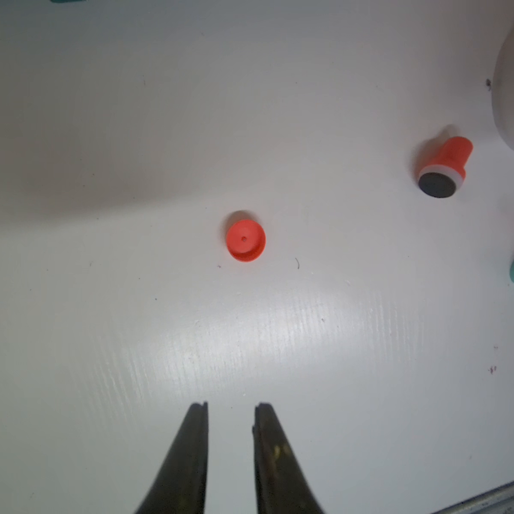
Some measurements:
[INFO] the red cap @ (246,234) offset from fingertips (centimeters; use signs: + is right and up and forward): 1, 1, 11
